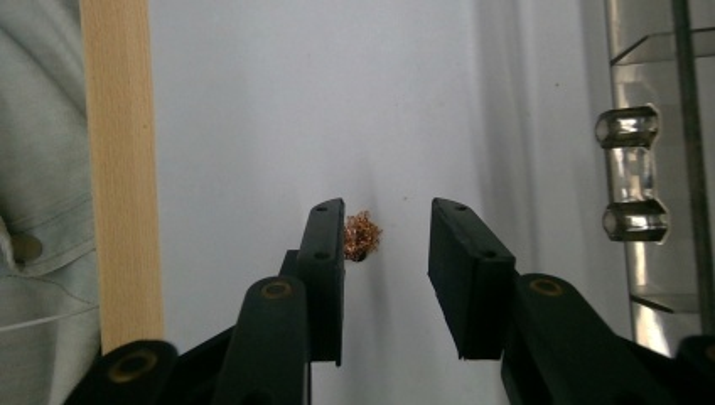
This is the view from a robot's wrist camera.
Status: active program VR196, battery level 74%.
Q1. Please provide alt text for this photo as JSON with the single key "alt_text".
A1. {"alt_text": "Black gripper jaws open above a pale surface, with a small tangled copper-coloured ball near the left jaw."}

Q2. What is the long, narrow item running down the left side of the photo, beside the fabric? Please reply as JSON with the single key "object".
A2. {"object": "a light brown strip that looks like wood"}

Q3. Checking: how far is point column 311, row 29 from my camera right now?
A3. 0.15 metres

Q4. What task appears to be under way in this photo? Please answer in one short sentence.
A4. The gripper appears to be positioned to pick up a small tangled copper-coloured item from a pale surface.

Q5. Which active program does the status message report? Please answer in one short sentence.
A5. The active program is VR196.

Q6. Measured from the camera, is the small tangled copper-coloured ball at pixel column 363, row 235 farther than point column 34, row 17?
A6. No

